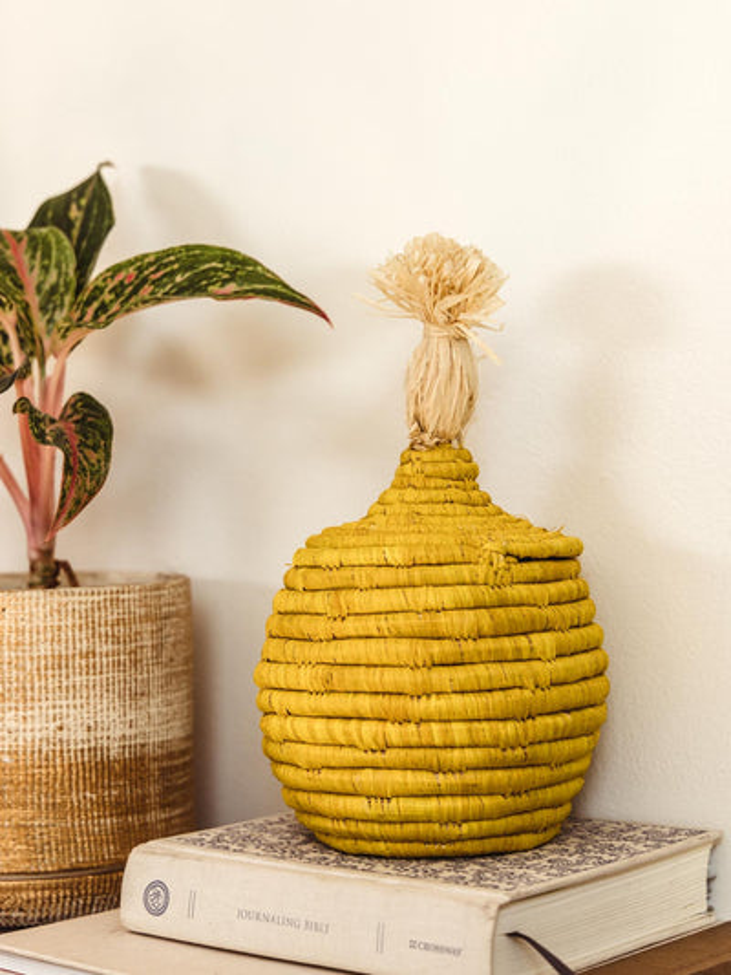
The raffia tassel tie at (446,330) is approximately 4.7cm in width.
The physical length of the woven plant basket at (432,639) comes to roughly 24.6cm.
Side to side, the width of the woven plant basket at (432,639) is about 13.4cm.
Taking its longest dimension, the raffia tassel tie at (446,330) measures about 8.8cm.
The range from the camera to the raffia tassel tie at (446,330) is 78.7cm.
